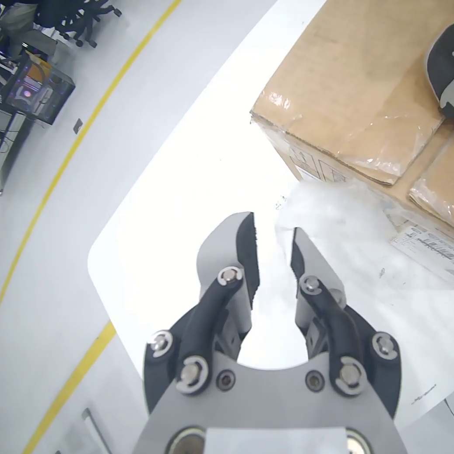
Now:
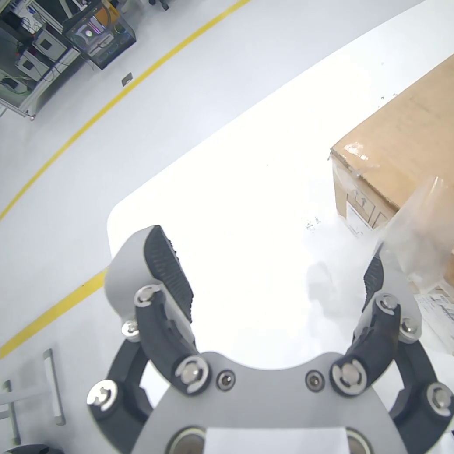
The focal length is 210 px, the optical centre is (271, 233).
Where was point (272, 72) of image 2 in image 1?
[214, 74]
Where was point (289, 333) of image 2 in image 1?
[290, 320]
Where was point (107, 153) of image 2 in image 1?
[81, 203]
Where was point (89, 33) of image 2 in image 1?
[27, 93]
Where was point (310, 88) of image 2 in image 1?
[240, 72]
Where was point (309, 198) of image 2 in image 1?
[270, 179]
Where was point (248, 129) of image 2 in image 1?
[193, 132]
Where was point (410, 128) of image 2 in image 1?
[323, 65]
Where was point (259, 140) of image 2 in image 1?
[207, 139]
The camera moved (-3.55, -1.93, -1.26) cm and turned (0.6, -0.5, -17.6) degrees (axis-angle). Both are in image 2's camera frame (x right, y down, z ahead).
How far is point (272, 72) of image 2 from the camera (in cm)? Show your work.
Same point in image 1: (214, 74)
Lens distortion: too large to triangulate
Depth: about 126.1 cm
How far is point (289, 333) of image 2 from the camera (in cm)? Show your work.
Same point in image 1: (290, 320)
Lens distortion: small
Corrected for the turn = (290, 320) rotated by (-0.6, 0.5, 17.6) degrees = (264, 325)
Disparity in x = 264 - 289 = -25 px
Pixels from centre = 264 - 271 = -7 px
Depth = (focal length * move right - pixels from centre * move ahead) / disparity = (210 * (-3.55) - (-7) * (-1.26)) / (-25) = (-745.5 - 8.82) / (-25) = -754.32 / (-25) = 30.2 cm
